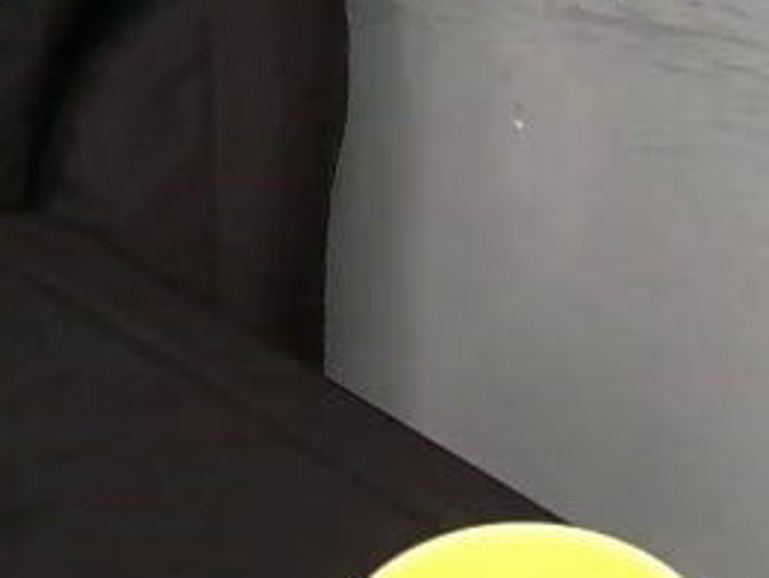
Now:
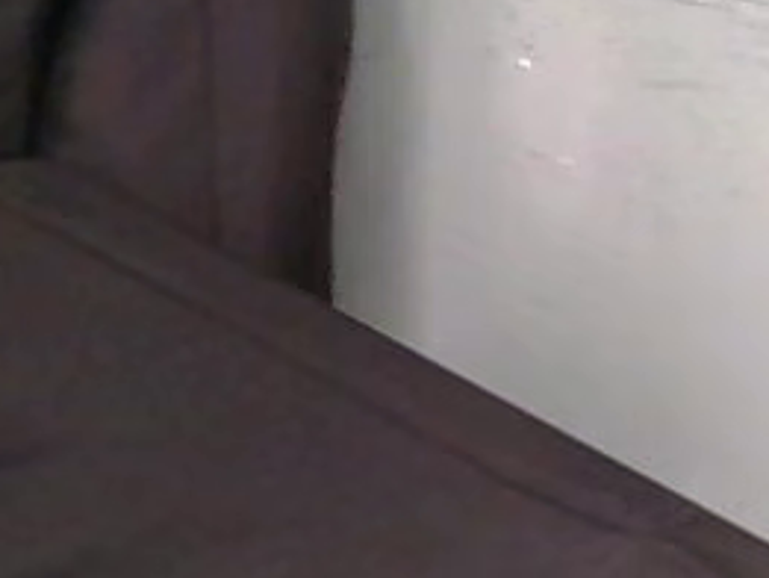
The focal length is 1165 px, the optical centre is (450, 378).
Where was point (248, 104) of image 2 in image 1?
[244, 161]
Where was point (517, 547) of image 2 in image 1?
out of view
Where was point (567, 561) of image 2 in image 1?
out of view
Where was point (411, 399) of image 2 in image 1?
[390, 469]
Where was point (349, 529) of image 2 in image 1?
out of view
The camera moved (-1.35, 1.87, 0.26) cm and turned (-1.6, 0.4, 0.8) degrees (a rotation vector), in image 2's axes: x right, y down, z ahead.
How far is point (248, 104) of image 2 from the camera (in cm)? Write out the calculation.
In image 1: (244, 161)
Lens distortion: small
Corrected for the turn = (244, 161) rotated by (1.6, -0.4, -0.8) degrees = (231, 130)
Shift in y = 130 - 104 = 26 px
Pixels from centre = 130 - 378 = -248 px
Depth = (focal length · move down - pixels from centre · move ahead) / shift = (1165 · 1.87 - (-248) · 0.26) / 26 = (2178.55 - (-64.48)) / 26 = 2243.03 / 26 = 86.3 cm
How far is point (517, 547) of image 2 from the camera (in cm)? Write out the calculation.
In image 1: out of view, so can't triangulate
Depth by eye ≈ 46.2 cm
